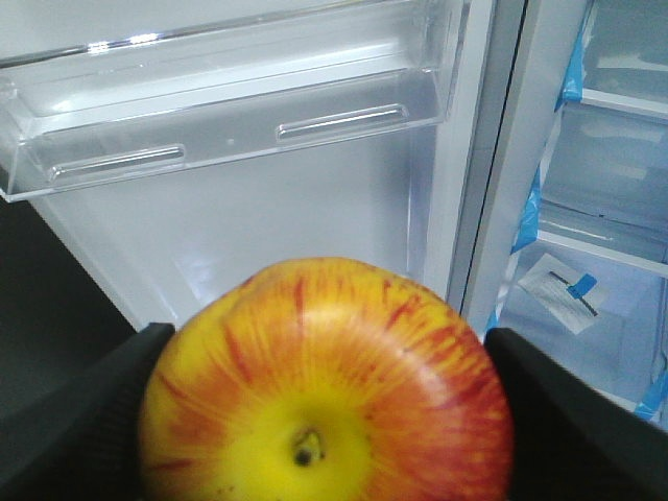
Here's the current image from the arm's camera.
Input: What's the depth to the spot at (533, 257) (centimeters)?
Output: 107.6 cm
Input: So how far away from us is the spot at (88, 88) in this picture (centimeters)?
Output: 33.0 cm
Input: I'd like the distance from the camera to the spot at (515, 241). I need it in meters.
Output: 0.785 m
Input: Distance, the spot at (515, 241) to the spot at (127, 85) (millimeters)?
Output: 618 mm
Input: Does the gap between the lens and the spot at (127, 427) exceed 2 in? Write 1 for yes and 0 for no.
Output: 1
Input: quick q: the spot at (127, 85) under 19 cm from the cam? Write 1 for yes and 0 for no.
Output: 0
